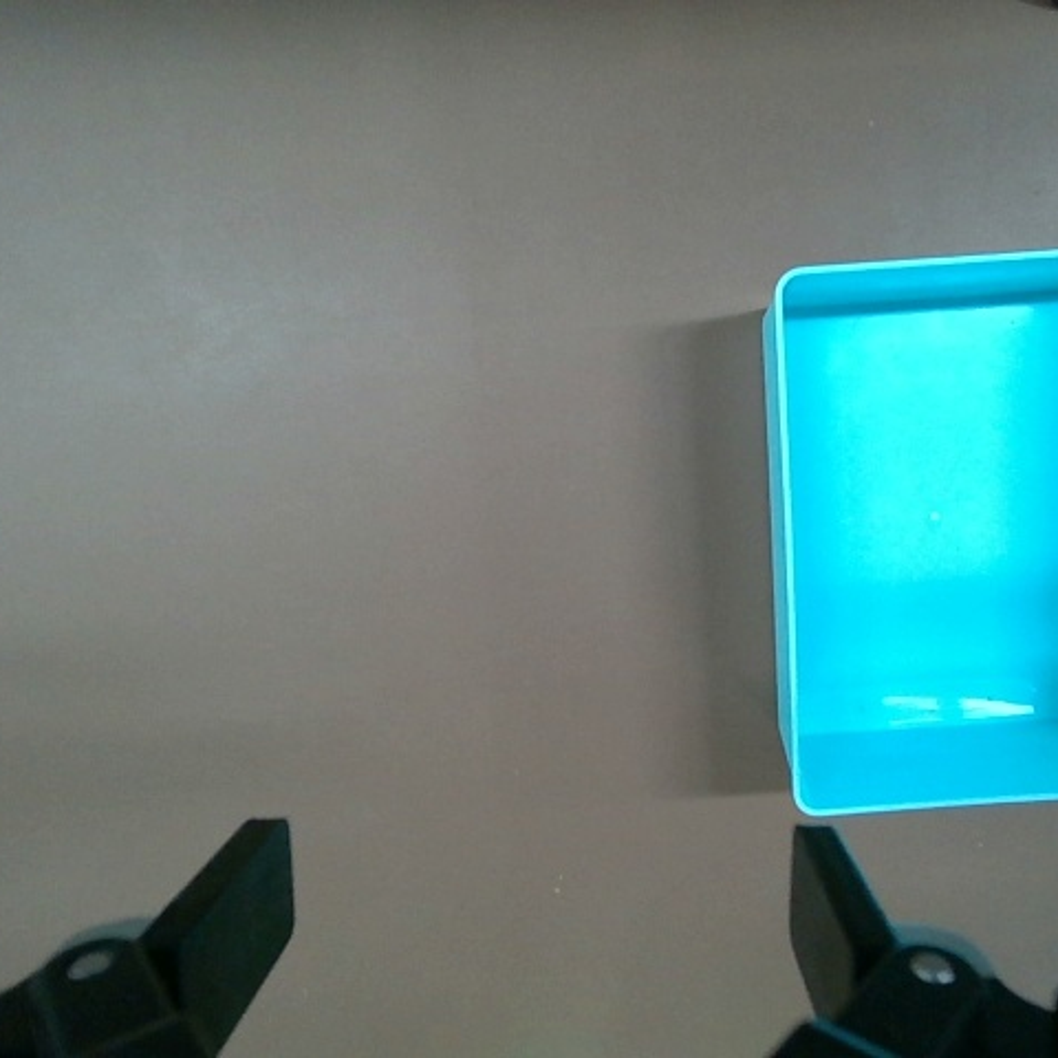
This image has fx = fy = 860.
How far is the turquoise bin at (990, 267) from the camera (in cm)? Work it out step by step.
True size ≈ 32.4 cm
Edge pixels: (987, 256), (1009, 802)
Apparent size = √((1009 − 987)² + (802 − 256)²) = 546 px
Depth = focal length × true size / apparent size = 860 × 32.4 / 546 = 51.0 cm
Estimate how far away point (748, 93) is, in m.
0.547
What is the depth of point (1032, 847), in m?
0.620
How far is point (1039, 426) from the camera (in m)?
0.577
